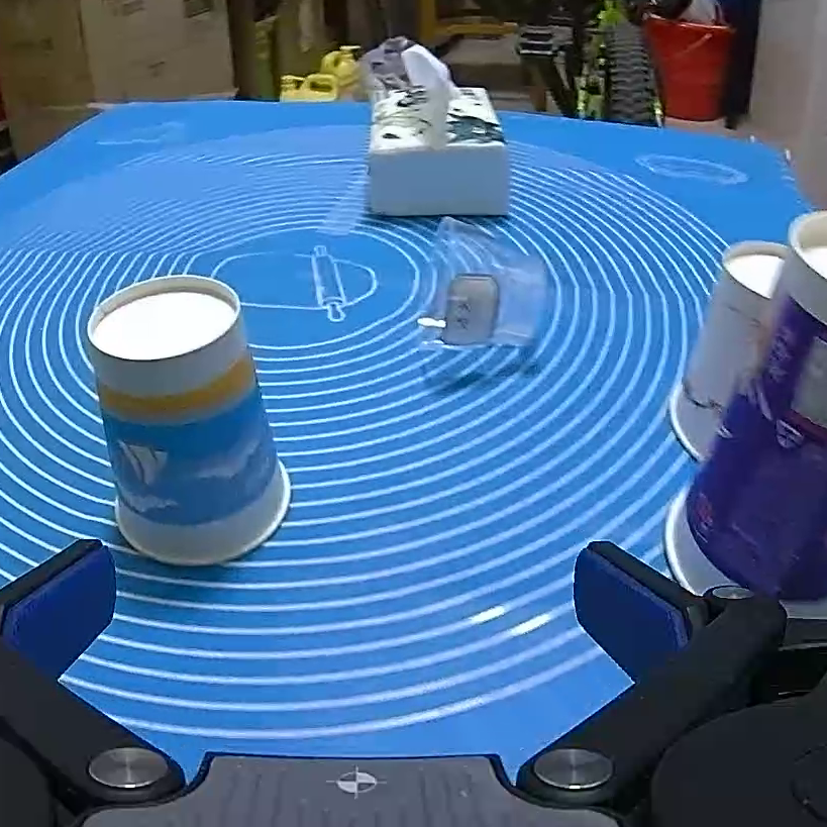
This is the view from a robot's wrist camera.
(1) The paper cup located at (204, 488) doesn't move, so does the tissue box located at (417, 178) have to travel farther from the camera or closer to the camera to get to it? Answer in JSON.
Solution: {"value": "closer"}
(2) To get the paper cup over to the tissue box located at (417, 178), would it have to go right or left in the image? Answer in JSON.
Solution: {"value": "right"}
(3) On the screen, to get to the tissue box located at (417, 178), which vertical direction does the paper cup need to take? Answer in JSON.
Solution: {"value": "up"}
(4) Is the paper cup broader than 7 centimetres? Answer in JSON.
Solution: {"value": false}
